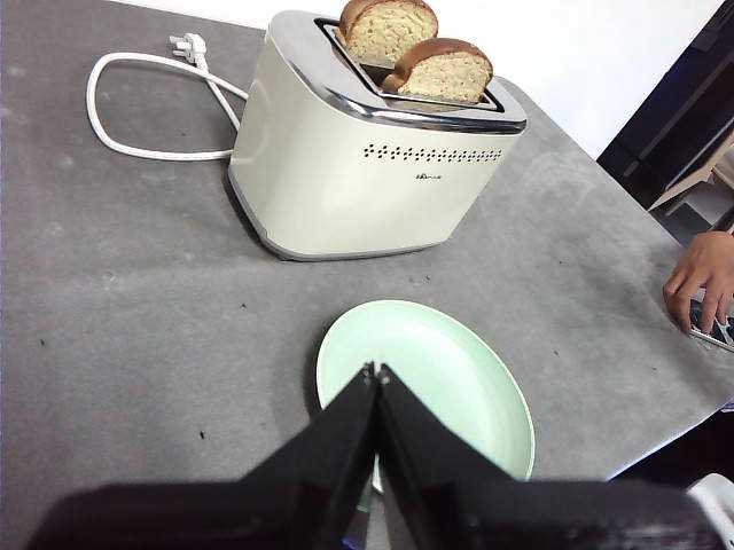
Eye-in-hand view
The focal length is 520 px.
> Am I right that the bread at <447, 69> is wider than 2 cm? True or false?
true
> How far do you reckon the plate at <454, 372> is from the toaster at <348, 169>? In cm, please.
21.1 cm
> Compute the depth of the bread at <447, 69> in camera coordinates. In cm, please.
42.4 cm
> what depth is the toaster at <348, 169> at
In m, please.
0.422 m
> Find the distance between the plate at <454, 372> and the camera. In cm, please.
48.3 cm
